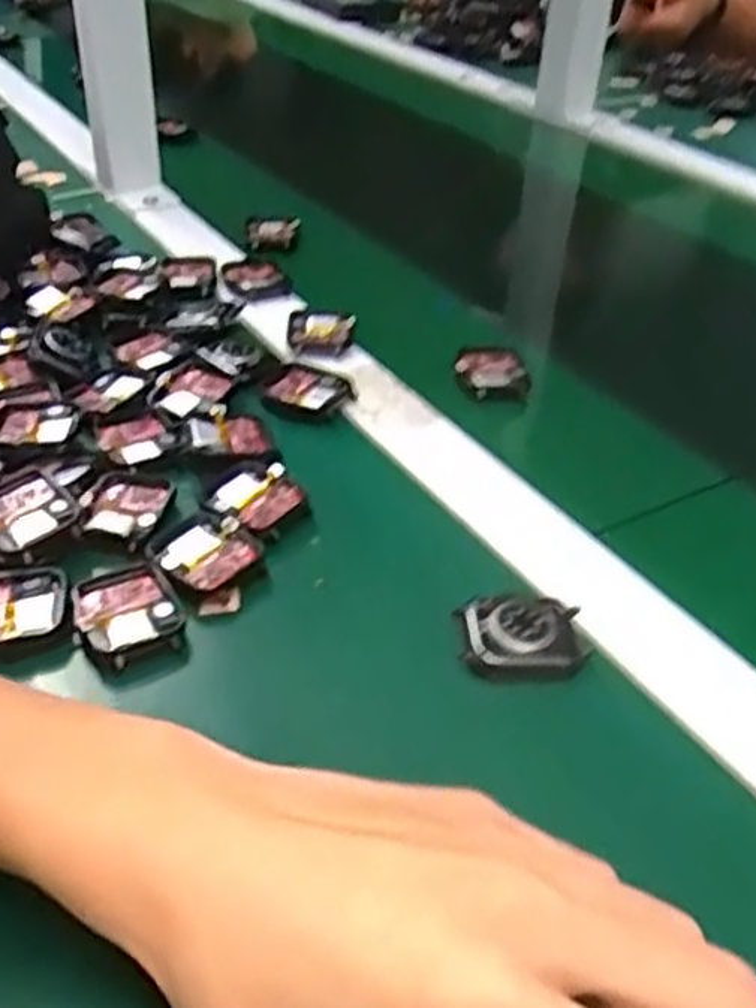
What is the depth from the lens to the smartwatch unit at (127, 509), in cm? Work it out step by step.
Edges: (80, 501), (172, 501)
Actual span parallel to the image plane ≈ 4.1 cm
Span in pixels = 172 - 80 = 92 px
Focal length ≈ 950 px
Depth = focal length × actual span / span in pixels = 950 × 4.1 / 92 = 42.3 cm
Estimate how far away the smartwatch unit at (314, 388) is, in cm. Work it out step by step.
Edges: (273, 376), (354, 399)
Actual span parallel to the image plane ≈ 4.5 cm
Span in pixels = √((354 - 273)² + (399 - 376)²) = 84 px
Depth = focal length × actual span / span in pixels = 950 × 4.5 / 84 = 50.9 cm
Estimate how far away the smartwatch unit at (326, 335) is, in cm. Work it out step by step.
Edges: (287, 333), (354, 333)
Actual span parallel to the image plane ≈ 3.9 cm
Span in pixels = 354 - 287 = 67 px
Depth = focal length × actual span / span in pixels = 950 × 3.9 / 67 = 55.3 cm
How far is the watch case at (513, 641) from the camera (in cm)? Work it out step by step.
Edges: (462, 651), (590, 650)
Actual span parallel to the image plane ≈ 4.8 cm
Span in pixels = √((590 - 462)² + (651 - 650)²) = 128 px
Depth = focal length × actual span / span in pixels = 950 × 4.8 / 128 = 35.6 cm
